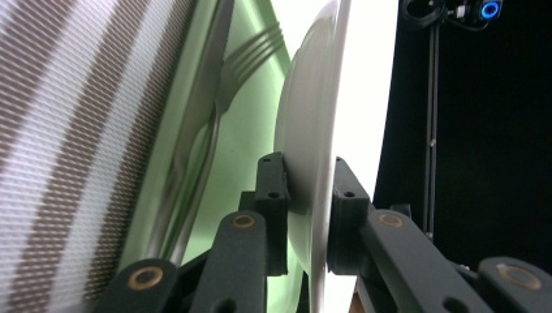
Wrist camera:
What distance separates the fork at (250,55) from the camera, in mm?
198 millimetres.
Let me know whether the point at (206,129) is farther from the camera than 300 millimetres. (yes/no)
No.
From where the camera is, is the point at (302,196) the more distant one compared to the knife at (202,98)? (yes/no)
No.
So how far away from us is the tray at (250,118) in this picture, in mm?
210 millimetres.
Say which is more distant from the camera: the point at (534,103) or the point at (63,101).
The point at (534,103).
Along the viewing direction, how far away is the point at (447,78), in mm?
1207 millimetres.
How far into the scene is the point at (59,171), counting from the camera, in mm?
81 millimetres.
